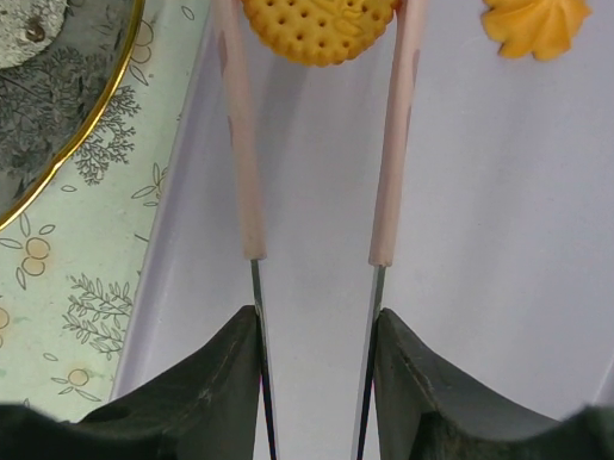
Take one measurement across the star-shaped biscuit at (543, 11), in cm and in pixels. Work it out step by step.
Physical size ≈ 4.0 cm
Endpoints: (487, 9), (590, 13)
Apparent size = √((590 - 487)² + (13 - 9)²) = 103 px
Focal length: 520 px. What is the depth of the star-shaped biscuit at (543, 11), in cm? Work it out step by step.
Distance = focal length × physical size / apparent size = 520 × 4.0 / 103 = 20.2 cm
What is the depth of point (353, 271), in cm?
22.1
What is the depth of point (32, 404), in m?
0.224
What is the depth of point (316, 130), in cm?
20.7
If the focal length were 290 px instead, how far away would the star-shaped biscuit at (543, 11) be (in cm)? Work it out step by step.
Distance = focal length × physical size / apparent size = 290 × 4.0 / 103 = 11.3 cm
